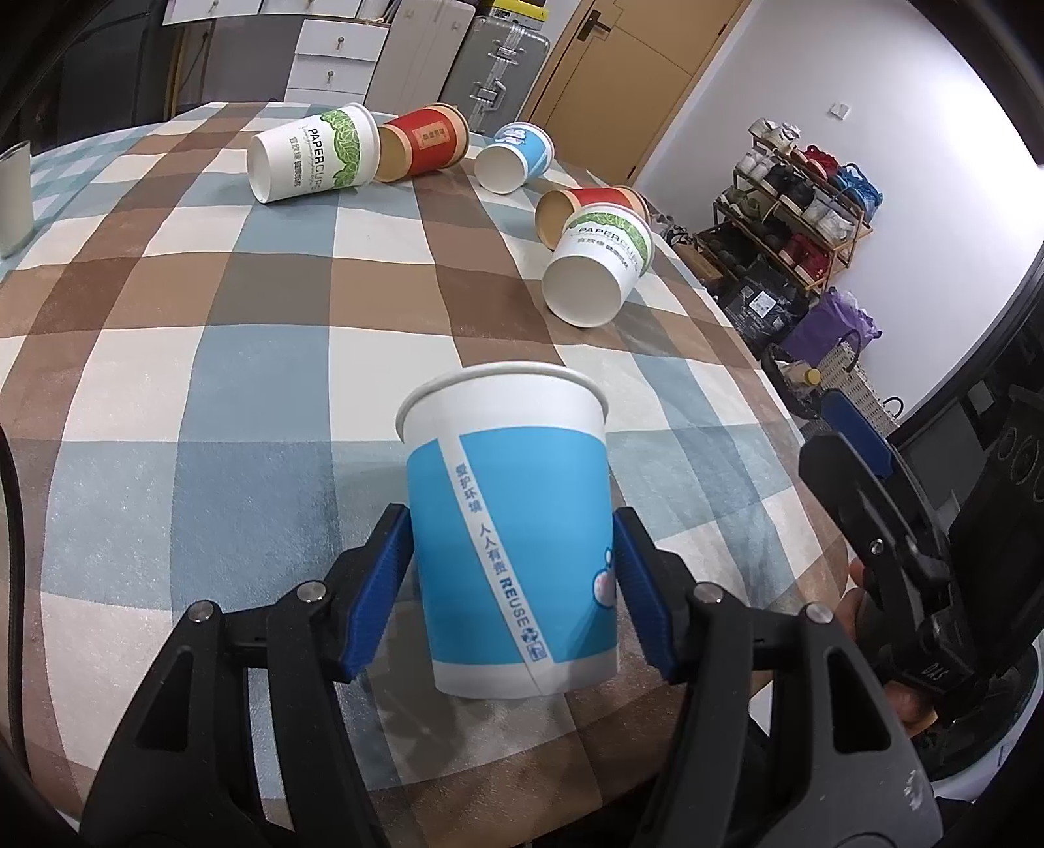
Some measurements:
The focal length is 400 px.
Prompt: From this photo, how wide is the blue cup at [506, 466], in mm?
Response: approx. 54 millimeters

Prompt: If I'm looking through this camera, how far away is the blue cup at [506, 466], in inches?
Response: approx. 3.8 inches

